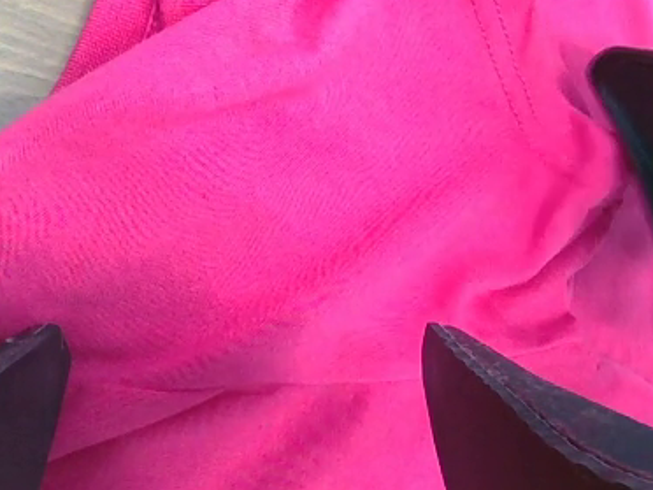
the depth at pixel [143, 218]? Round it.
0.15 metres

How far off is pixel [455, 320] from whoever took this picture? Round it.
0.21 metres

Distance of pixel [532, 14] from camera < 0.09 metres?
No

